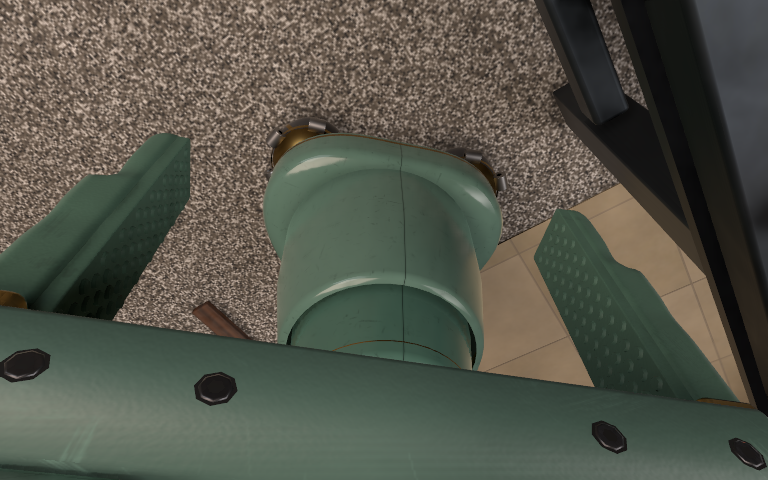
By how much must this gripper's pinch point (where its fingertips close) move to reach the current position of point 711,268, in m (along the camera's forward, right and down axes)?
(0.230, 0.257, 0.034)

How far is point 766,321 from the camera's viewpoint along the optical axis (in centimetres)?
35.6

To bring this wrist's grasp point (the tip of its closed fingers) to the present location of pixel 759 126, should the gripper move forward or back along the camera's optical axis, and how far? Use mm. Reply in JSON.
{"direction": "forward", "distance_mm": 115}

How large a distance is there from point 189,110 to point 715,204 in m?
1.011

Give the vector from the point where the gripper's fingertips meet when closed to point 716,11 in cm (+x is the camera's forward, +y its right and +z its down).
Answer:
(8.3, 16.1, -9.7)

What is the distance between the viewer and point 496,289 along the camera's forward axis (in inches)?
53.30

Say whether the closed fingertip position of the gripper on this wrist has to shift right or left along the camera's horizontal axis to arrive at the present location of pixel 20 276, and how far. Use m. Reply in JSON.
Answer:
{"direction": "left", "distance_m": 0.058}

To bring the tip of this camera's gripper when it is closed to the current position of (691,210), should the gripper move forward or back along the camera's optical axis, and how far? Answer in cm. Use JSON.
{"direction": "forward", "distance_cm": 20.0}

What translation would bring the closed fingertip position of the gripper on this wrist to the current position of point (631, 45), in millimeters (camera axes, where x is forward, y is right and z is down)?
(143, 151, -105)

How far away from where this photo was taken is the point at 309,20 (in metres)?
0.972

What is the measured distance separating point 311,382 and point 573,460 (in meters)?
0.034

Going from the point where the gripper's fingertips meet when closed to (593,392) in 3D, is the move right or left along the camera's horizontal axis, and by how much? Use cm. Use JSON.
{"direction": "right", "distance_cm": 3.2}

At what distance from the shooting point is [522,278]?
4.378 ft

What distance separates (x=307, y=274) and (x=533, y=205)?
2.336 feet

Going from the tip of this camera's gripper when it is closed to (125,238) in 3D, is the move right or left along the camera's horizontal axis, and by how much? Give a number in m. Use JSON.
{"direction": "left", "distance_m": 0.051}

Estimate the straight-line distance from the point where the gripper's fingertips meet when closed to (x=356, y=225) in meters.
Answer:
0.585

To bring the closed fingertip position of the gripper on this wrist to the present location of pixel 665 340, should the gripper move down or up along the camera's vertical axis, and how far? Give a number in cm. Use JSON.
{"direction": "down", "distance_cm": 3.3}

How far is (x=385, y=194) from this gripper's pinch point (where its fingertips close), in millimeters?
647

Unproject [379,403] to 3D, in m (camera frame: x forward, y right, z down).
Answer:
(0.061, -0.001, 0.020)

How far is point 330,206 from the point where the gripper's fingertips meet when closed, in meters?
0.655
